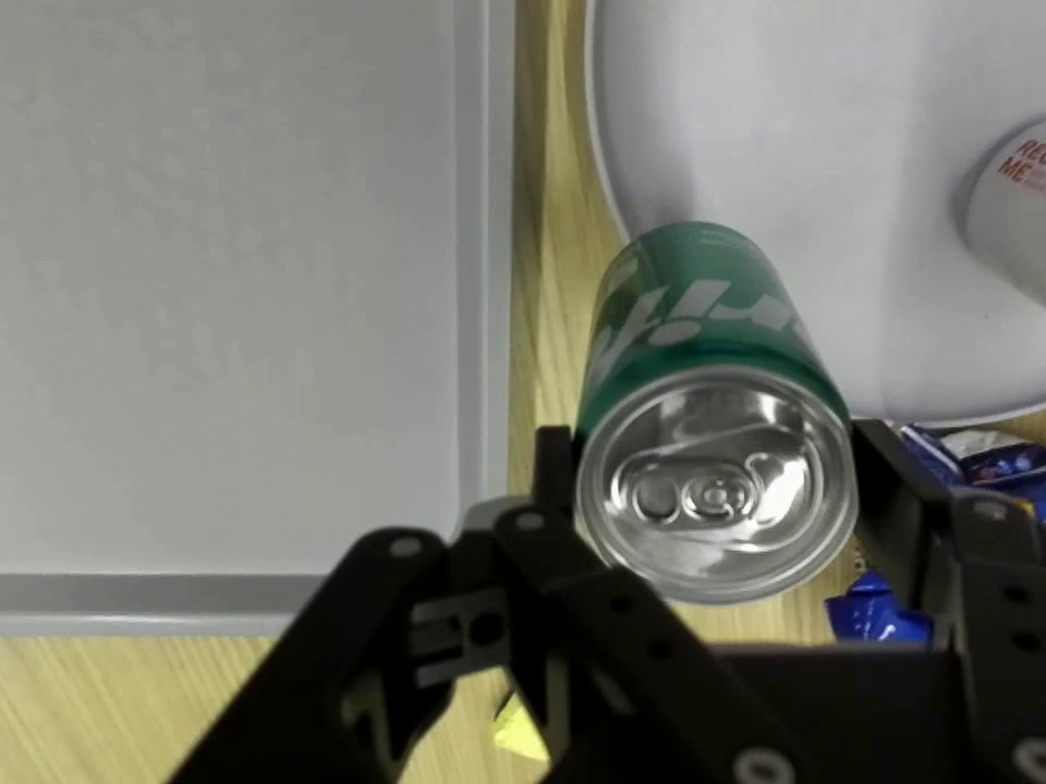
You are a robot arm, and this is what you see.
**narrower than 0.09 meters, the can near (715, 502)?**
yes

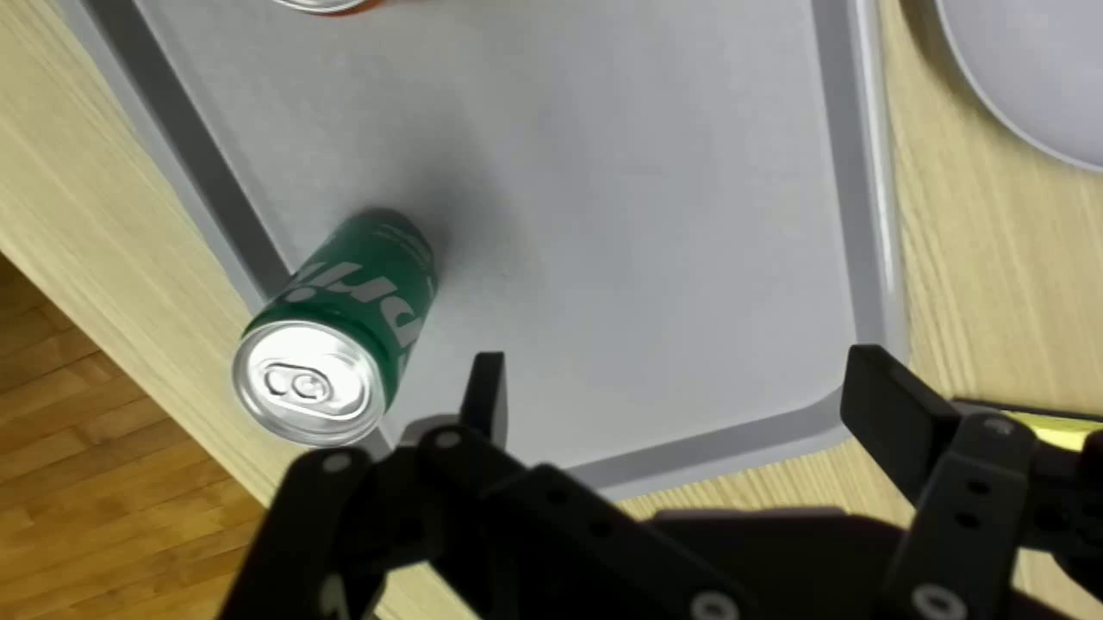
**narrower than 0.03 meters, the green can near (331, 337)?**
no

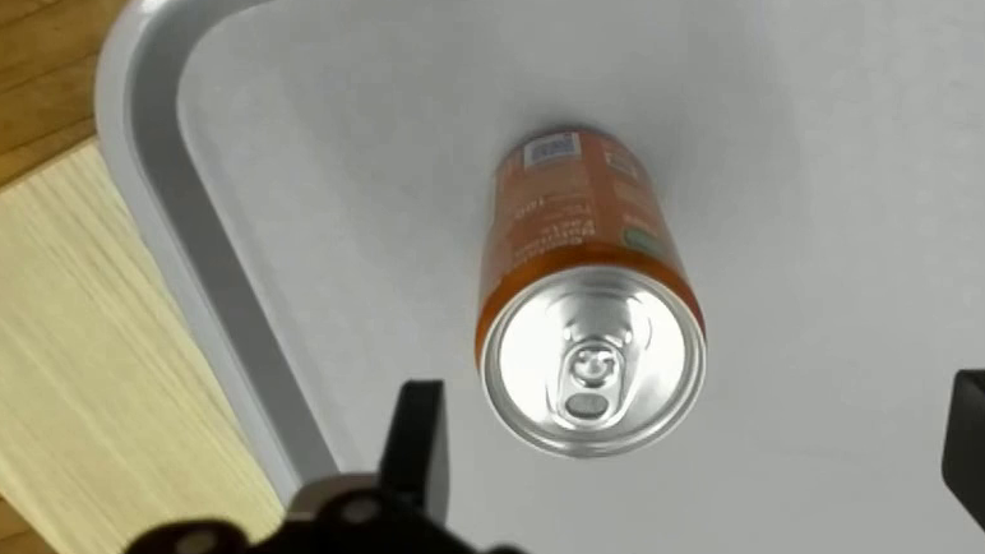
**narrower than 0.09 meters, the orange can near (591, 328)?**
yes

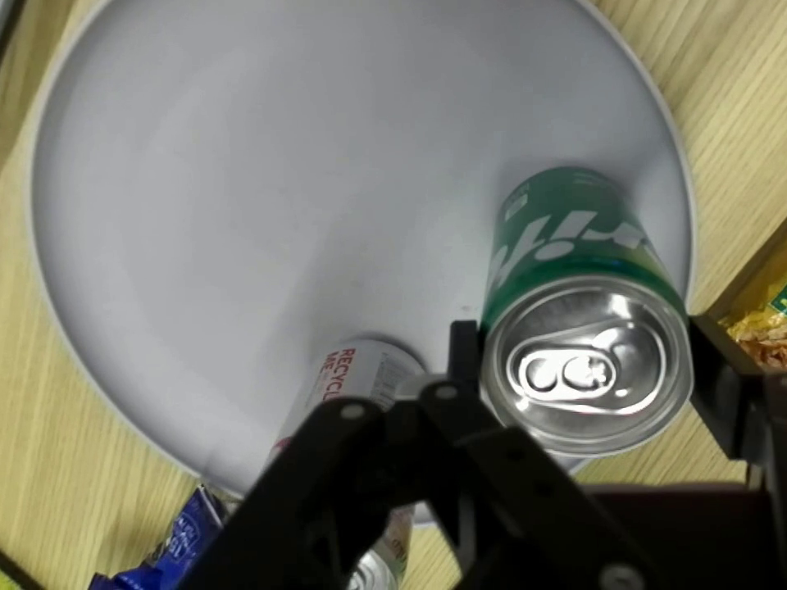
**narrower than 0.03 meters, the green Sprite can near (585, 359)?**
no

